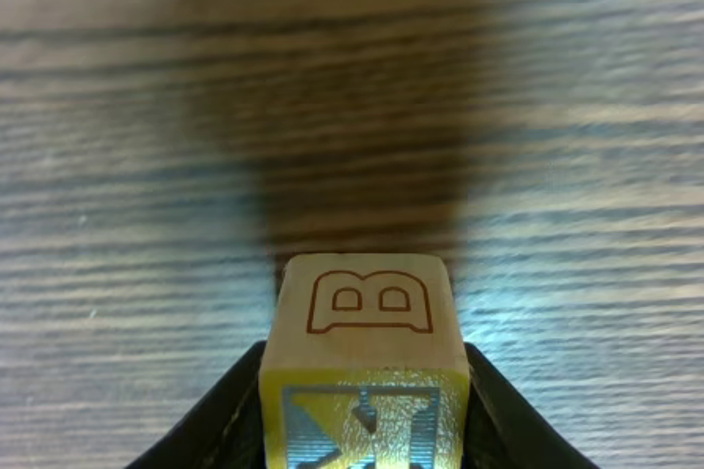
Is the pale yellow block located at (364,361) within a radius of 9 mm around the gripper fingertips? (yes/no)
no
